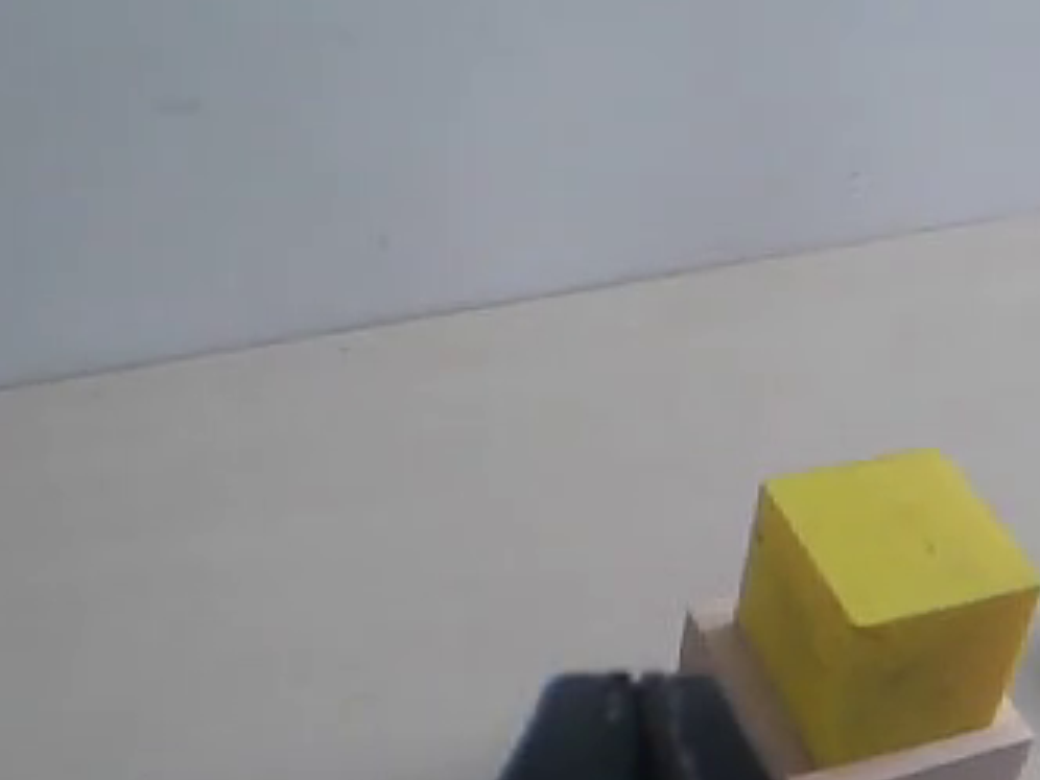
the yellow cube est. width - 88mm
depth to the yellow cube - 413mm
